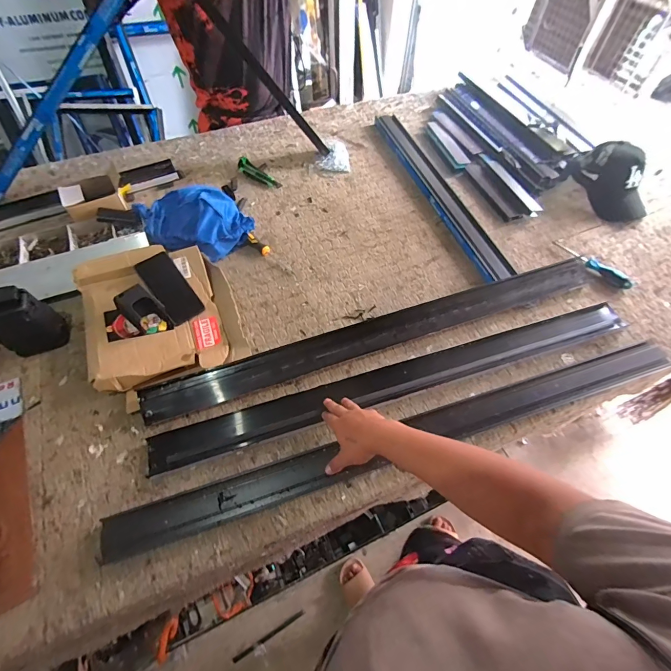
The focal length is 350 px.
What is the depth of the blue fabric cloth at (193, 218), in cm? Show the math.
Endpoints: (141, 223), (255, 223)
True span ≈ 29.1 cm
Span in the image = 255 - 141 = 114 px
Distance from the camera = focal length × true span / span in the image = 350 × 29.1 / 114 = 89.3 cm
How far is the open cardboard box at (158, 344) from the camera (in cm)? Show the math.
Endpoints: (85, 349), (235, 301)
True span ≈ 34.1 cm
Span in the image = √((235 - 85)² + (349 - 301)²) = 157 px
Distance from the camera = focal length × true span / span in the image = 350 × 34.1 / 157 = 76.0 cm
